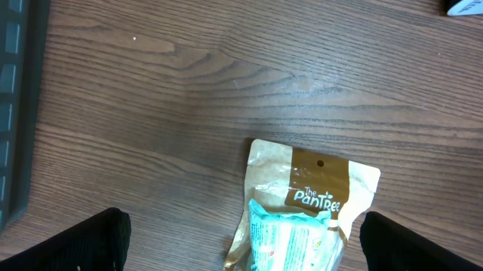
Q1. Along the gripper's pointing direction, how far is the fingertip plane from the packet seen at (304, 184)? Roughly is fine.
A1. 127mm

Q2. How far sideways must you move the gripper to be aligned with the packet seen at (304, 184)? Roughly is fine.
A2. 62mm to the right

